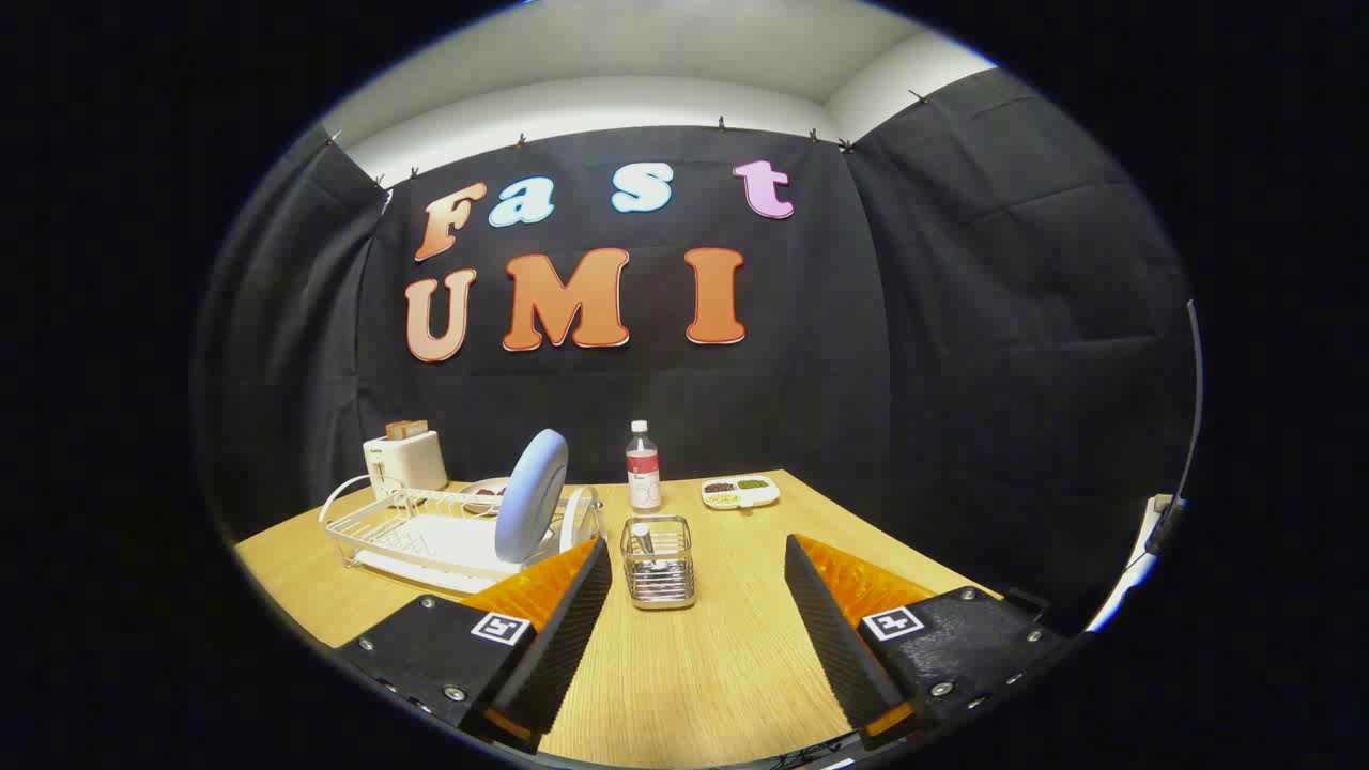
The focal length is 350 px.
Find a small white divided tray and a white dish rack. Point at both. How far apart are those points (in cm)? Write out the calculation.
Small white divided tray: at (763, 495), depth ≈ 60.8 cm
White dish rack: at (425, 538), depth ≈ 39.7 cm
Gap in the image plane ≈ 56.4 cm
Depth gap = 60.8 - 39.7 = 21.1 cm
Total distance = √(gap in the image plane² + depth gap²) = √(56.4² + 21.1²) = 60.2 cm
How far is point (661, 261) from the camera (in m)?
0.84
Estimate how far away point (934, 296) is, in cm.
69.1
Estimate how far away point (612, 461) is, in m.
0.86
